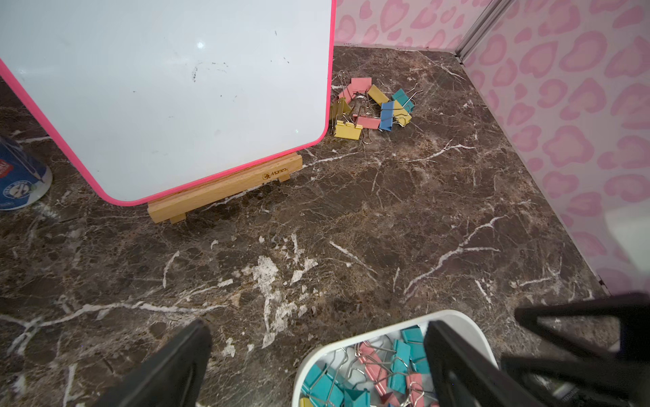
<question>Order the spot at pixel (242, 27) and the spot at pixel (377, 367) by distance to the camera: which is closest?</question>
<answer>spot at pixel (242, 27)</answer>
<question>camera to the spot at pixel (367, 89) distance pls
Answer in cm. No need to be exact. Leave out the unit.</question>
<answer>48</answer>
<question>How far from the camera would you say the spot at pixel (427, 76) is in cm? No need to be exact. Leave out the unit.</question>
<answer>58</answer>
<question>Give an estimate of the distance between the spot at pixel (59, 196) and the spot at pixel (377, 367). Answer in cm. No need to be exact. Leave out the unit.</question>
<answer>44</answer>
<question>I need to know if the spot at pixel (298, 96) is closer than 19 centimetres to the camera.</question>
<answer>no</answer>
<question>From the viewpoint of this shot, is the spot at pixel (219, 297) under 60 centimetres away?</question>
<answer>yes</answer>
<question>camera to the spot at pixel (59, 196) distance pls
Answer in cm. No need to be exact. Leave out the unit.</question>
<answer>28</answer>
